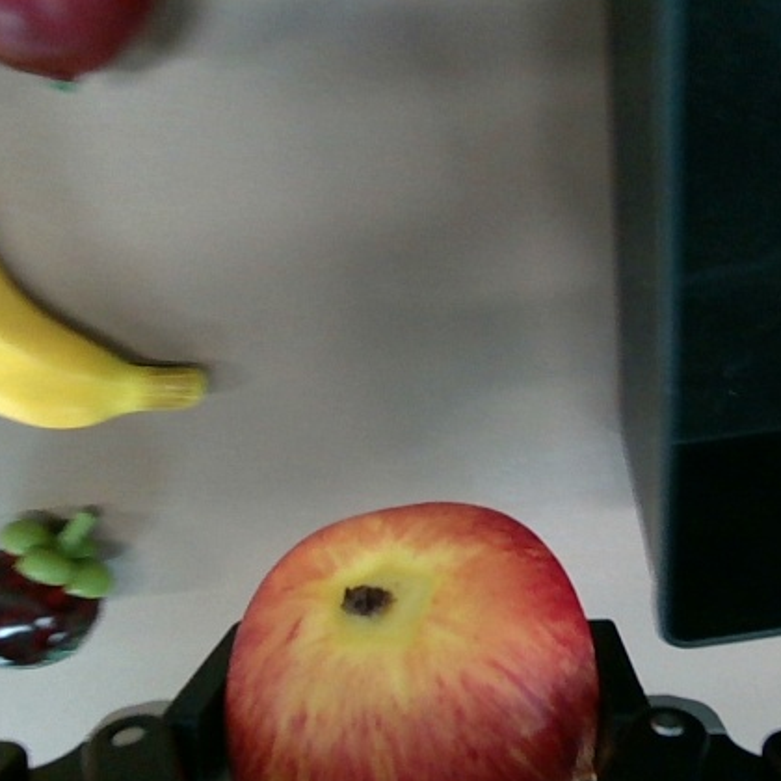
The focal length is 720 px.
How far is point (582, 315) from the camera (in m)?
0.295
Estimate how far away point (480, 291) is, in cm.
28.6
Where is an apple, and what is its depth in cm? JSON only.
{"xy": [413, 662], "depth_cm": 10.6}
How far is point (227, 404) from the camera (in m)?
0.311
